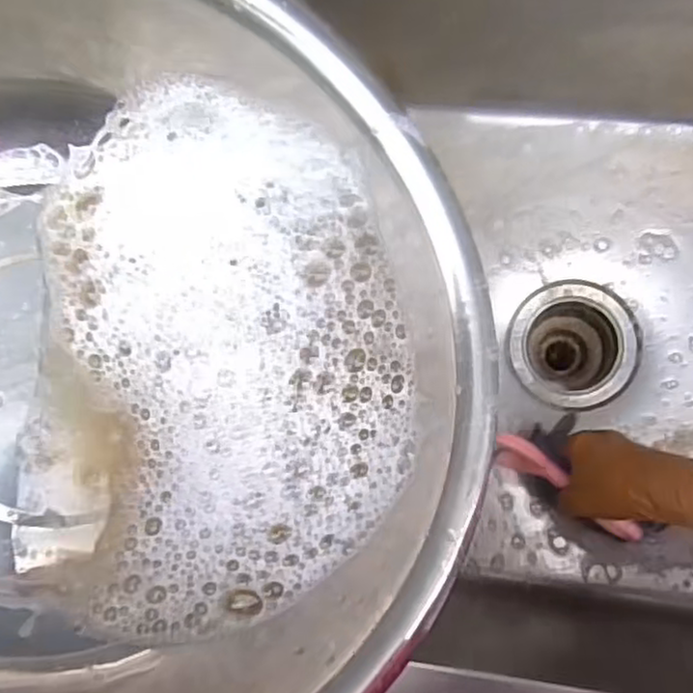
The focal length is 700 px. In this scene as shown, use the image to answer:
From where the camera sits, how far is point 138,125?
36.8 centimetres

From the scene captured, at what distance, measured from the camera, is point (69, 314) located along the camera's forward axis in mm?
359

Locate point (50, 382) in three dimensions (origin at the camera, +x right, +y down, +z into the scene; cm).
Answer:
(-14.7, 1.9, 35.8)

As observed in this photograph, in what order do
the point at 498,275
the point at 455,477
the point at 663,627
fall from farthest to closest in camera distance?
the point at 498,275 > the point at 663,627 > the point at 455,477

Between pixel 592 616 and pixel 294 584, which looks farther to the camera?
pixel 592 616

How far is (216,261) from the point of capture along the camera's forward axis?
1.178ft

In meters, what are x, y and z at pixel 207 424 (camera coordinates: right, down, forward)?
(-0.068, 0.039, 0.349)

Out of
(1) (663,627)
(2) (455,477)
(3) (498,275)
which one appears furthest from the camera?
(3) (498,275)

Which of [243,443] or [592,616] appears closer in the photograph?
[243,443]

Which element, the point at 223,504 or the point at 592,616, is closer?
the point at 223,504

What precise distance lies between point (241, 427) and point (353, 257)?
0.333 ft

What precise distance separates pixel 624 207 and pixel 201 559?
45.9cm

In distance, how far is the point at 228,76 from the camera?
34.2cm

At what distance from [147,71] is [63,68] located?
0.125ft

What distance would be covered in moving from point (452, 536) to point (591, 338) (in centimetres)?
40.9

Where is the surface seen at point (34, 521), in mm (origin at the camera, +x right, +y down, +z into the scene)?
(-150, 85, 347)

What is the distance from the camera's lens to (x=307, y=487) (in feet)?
1.140

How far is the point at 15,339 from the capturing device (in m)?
0.357

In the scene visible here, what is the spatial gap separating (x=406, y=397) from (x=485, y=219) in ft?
1.038

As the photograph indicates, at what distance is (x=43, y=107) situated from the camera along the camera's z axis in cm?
35.4

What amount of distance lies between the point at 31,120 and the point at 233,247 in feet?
0.378

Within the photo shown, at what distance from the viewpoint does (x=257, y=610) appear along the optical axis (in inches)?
13.36

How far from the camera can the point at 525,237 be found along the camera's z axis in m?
0.614
